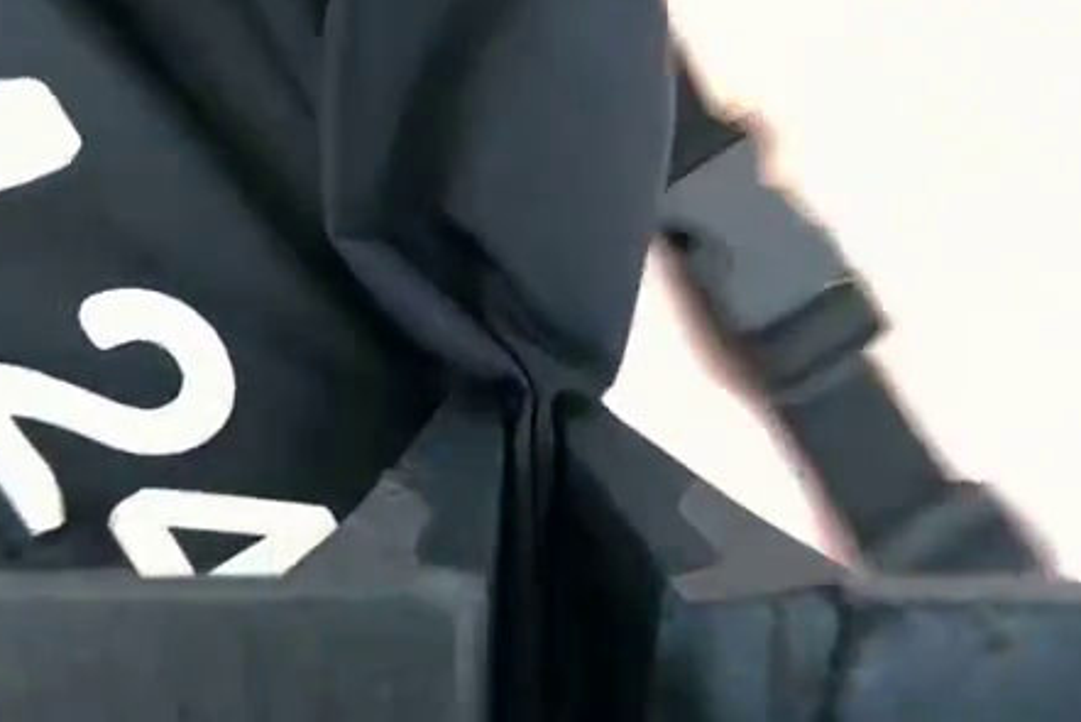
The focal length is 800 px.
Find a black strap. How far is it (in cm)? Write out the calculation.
Pixel: (791, 309)
Edge pixels: (761, 385), (875, 309)
Size in the image = √((875 − 761)² + (385 − 309)²) = 137 px
Physical size ≈ 2.7 cm
Depth = focal length × physical size / size in the image = 800 × 2.7 / 137 = 15.8 cm
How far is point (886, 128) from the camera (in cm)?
16.2
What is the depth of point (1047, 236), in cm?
16.2
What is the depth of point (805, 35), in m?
0.16
